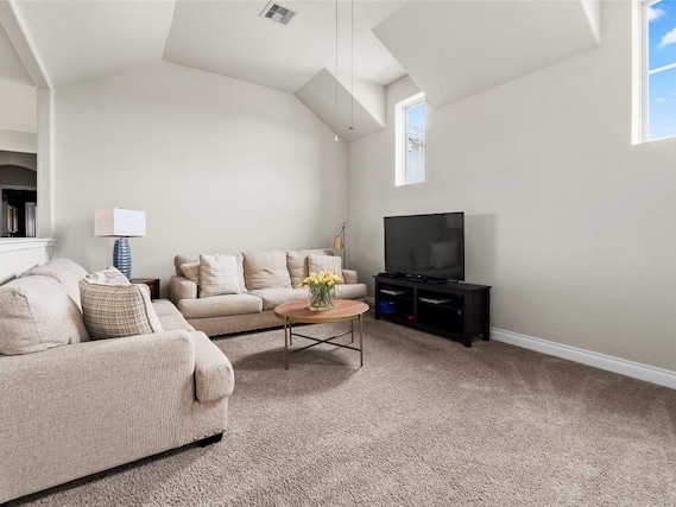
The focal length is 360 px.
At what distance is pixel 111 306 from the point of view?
1843 millimetres

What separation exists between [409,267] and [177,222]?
2939mm

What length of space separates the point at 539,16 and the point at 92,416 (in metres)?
3.92

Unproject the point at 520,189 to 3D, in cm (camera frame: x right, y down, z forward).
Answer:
(176, -61, 341)

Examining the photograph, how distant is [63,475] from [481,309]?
3303 mm

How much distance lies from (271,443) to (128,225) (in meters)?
2.86

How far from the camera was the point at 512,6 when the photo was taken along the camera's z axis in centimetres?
289

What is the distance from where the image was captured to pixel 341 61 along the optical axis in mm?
4494

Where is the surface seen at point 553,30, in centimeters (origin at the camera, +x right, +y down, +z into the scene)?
(175, -182, 288)

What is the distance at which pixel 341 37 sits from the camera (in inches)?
156

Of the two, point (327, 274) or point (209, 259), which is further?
point (209, 259)

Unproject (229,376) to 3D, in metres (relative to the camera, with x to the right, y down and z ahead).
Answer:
(-0.54, 0.62, 1.85)

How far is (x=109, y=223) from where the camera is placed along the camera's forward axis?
3.61m

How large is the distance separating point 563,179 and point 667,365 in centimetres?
159

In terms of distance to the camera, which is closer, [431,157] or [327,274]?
[327,274]

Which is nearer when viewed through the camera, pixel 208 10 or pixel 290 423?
pixel 290 423

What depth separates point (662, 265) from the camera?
2.49 m

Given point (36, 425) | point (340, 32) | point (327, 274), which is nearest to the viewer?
point (36, 425)

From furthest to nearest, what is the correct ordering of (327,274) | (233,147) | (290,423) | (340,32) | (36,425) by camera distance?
(233,147) → (340,32) → (327,274) → (290,423) → (36,425)

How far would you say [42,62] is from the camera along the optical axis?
3.29 meters

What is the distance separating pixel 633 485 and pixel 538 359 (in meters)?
1.63

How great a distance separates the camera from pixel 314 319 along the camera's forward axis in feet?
9.19

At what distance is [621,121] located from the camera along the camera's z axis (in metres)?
2.67
